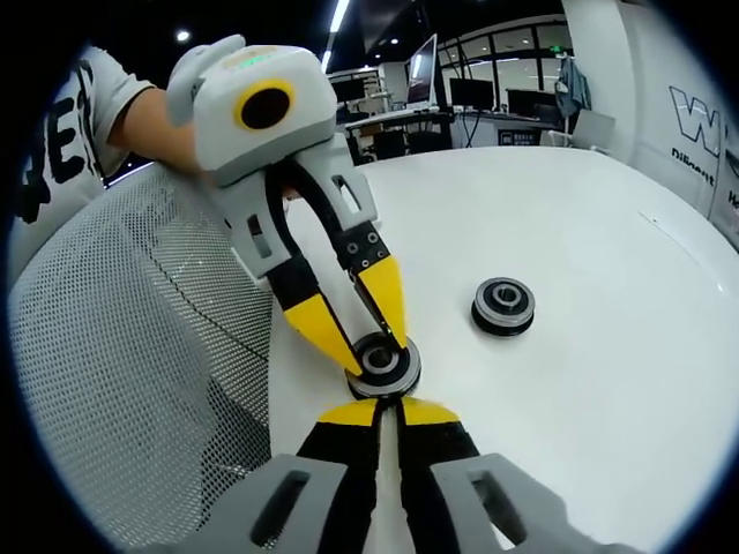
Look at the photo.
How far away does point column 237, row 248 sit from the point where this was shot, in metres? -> 0.106
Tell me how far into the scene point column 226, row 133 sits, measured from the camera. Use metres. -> 0.064
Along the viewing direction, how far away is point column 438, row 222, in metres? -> 0.264
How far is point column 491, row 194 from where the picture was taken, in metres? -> 0.307
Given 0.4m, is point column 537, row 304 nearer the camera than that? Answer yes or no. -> yes
